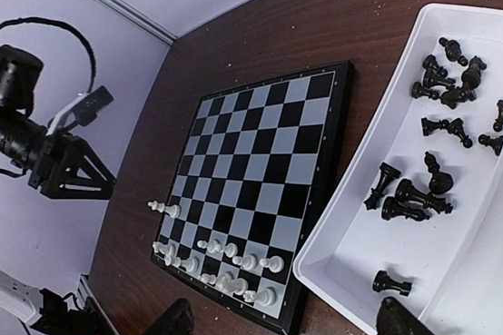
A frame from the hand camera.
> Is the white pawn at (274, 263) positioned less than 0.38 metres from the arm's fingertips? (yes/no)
yes
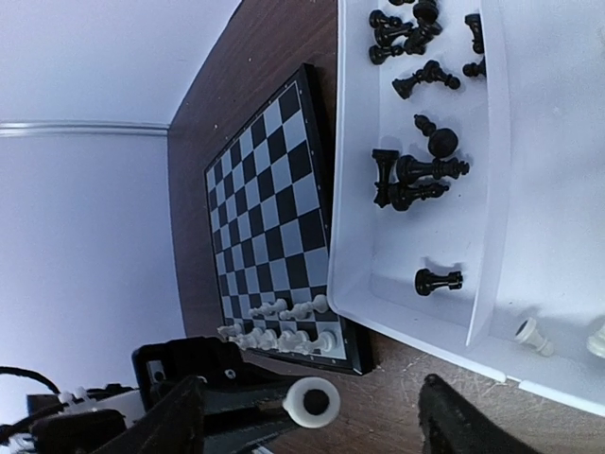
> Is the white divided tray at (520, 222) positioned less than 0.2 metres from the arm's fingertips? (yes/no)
yes
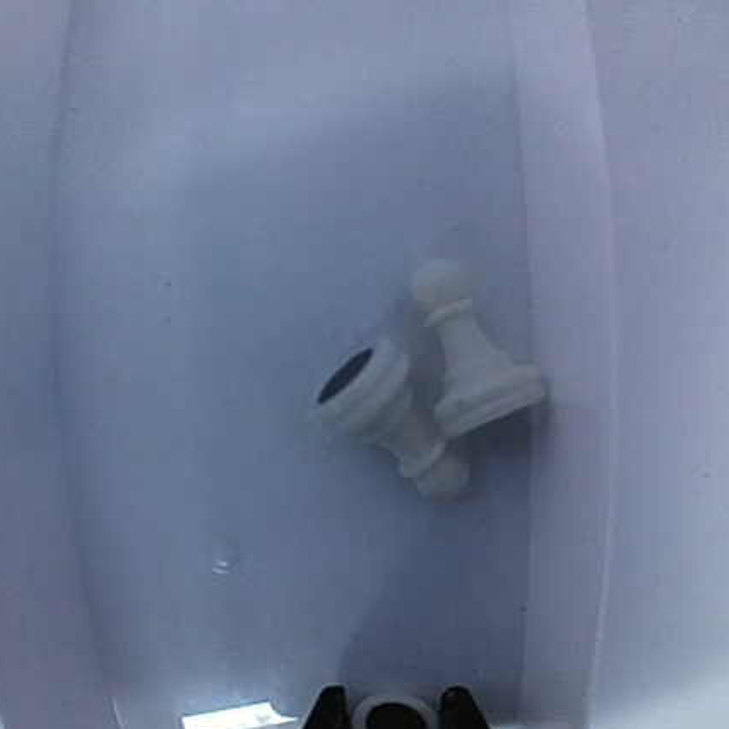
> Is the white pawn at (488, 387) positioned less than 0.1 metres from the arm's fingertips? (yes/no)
yes
